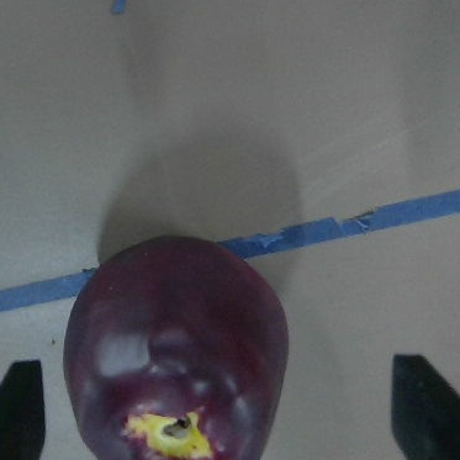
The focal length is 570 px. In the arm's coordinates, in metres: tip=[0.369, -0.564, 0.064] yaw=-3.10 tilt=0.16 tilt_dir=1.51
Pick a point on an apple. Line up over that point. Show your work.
Apple: pixel (175, 350)
Going straight down, the gripper lands at: (213, 369)
Offset right in the image ≈ -0.011 m
Offset up in the image ≈ 0.003 m
Image right, in the arm's axes = (cos(yaw), sin(yaw)) = (cos(-3.10), sin(-3.10)) = (-0.999, -0.042)
Image up, in the arm's axes = (-sin(yaw), cos(yaw)) = (0.042, -0.999)
Move = offset right · image right + offset up · image up = -0.011 · (-0.999, -0.042) + 0.003 · (0.042, -0.999) = (0.011, -0.003) m
Target = tip + move = (0.369, -0.564) + (0.011, -0.003) = (0.380, -0.567) m
Length of the move = √(0.011² + (-0.003)²) = 0.011 m
Already lined up (within 0.02 m)? 0.011 < 0.02, so yes
